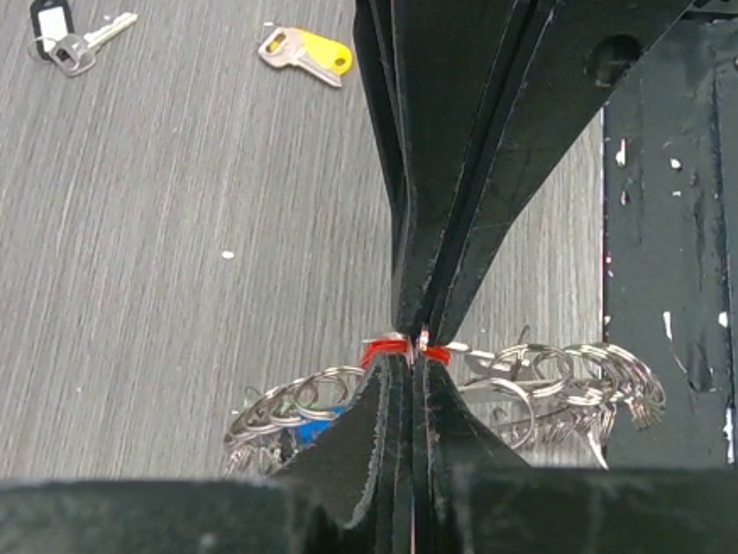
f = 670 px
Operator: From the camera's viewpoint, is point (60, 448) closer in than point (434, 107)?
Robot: No
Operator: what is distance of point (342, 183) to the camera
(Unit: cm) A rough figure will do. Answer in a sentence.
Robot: The camera depth at point (342, 183) is 35 centimeters.
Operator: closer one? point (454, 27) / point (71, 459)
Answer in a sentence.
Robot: Checking point (454, 27) against point (71, 459), the one with less depth is point (454, 27).
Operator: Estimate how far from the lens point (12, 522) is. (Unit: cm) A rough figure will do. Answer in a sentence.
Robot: The z-distance from the camera to point (12, 522) is 3 centimeters.
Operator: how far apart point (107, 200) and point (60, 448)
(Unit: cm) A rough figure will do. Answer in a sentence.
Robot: Measured in 3D, the distance from point (107, 200) to point (60, 448) is 13 centimeters.
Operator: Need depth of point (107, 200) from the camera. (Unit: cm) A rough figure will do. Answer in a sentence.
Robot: The camera sees point (107, 200) at a depth of 36 centimeters.
